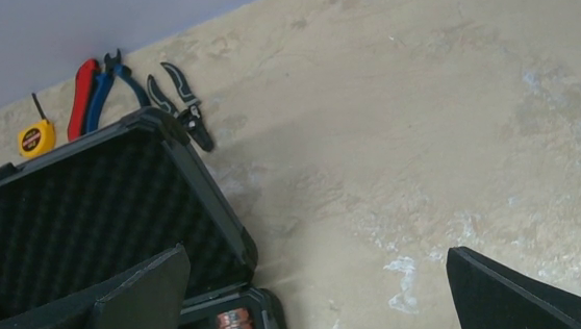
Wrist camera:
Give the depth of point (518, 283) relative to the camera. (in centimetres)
9.9

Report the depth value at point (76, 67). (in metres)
0.766

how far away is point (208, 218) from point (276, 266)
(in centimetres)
12.4

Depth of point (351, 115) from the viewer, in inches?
22.0

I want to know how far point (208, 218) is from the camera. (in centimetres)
46.7

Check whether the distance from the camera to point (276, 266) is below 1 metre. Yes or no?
yes

